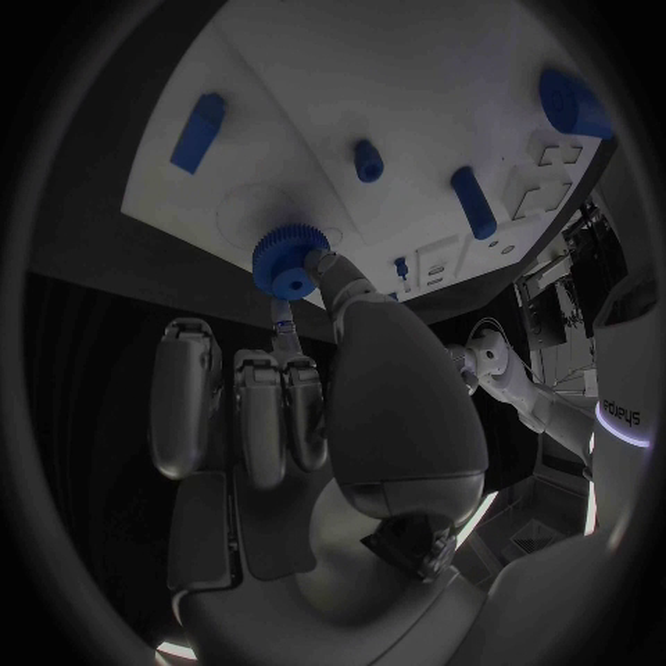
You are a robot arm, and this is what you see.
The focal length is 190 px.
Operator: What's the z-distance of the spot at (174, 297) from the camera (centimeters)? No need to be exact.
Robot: 18
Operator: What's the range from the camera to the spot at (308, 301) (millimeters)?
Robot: 279
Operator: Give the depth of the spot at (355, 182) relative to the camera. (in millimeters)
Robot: 94
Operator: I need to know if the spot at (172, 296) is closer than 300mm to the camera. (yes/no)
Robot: yes
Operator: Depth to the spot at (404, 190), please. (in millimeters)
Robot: 101
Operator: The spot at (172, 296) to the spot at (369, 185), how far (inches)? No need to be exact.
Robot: 9
